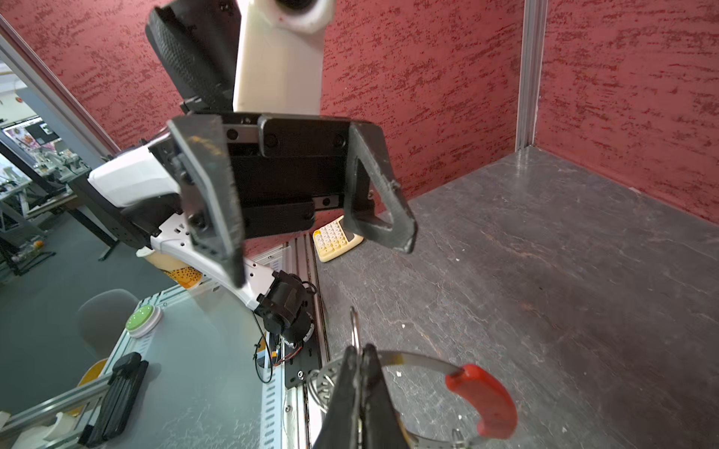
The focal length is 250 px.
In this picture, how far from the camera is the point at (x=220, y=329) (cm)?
62.1
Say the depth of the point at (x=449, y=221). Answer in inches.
25.1
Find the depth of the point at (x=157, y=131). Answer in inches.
22.3
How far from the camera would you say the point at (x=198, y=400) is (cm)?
50.2
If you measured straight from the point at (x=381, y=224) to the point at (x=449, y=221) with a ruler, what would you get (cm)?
54.9
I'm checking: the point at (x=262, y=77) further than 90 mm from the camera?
yes
